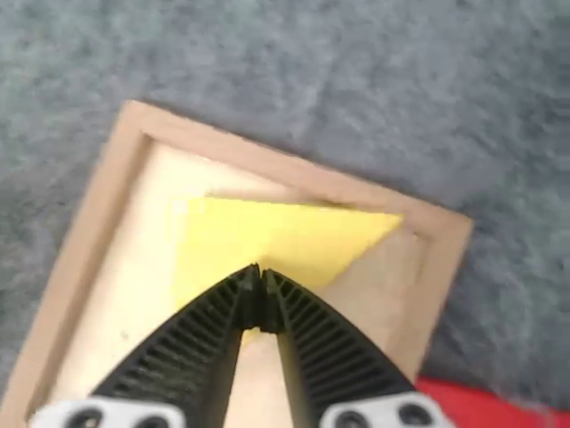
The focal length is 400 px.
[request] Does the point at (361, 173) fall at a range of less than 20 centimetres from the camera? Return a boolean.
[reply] true
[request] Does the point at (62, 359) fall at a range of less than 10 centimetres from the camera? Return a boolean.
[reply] false
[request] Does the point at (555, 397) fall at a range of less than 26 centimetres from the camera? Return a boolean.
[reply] true
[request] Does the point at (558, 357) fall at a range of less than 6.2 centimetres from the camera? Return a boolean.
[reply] false
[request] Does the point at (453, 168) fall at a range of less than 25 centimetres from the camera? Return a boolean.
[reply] true
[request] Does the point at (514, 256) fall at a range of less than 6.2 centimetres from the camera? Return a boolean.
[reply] false
